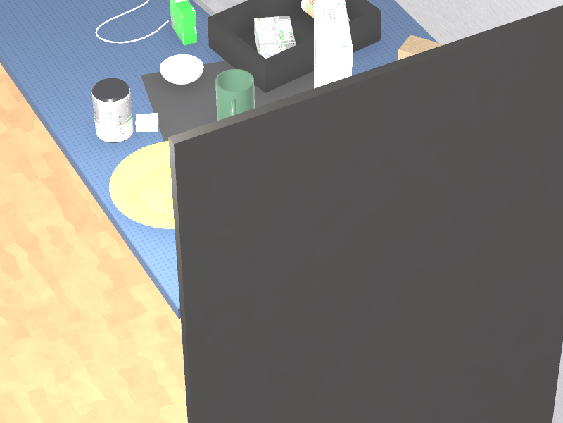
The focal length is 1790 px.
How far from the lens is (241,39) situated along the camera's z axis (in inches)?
143.08

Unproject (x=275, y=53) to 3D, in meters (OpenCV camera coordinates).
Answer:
(-0.012, -0.322, 3.654)

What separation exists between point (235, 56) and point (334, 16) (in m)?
0.371

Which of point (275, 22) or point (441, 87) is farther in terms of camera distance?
point (275, 22)

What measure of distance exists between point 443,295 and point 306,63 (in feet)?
1.896

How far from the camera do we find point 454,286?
3416 mm

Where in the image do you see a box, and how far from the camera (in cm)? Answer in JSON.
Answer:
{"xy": [184, 20], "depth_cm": 370.8}

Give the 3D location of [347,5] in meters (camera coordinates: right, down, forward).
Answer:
(0.139, -0.436, 3.784)

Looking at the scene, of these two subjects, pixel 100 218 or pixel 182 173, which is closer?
pixel 182 173

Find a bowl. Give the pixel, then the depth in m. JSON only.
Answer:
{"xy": [181, 69], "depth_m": 3.678}

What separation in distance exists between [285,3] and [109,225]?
3.542 feet

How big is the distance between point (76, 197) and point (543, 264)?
5.341 ft

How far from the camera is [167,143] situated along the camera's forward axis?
347.3cm

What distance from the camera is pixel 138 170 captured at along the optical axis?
3.426 meters

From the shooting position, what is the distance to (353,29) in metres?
3.682

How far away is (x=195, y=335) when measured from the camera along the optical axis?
3.140 metres

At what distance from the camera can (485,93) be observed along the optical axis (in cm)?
313.1

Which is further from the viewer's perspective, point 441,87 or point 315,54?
point 315,54

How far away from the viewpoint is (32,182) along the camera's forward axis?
15.701ft
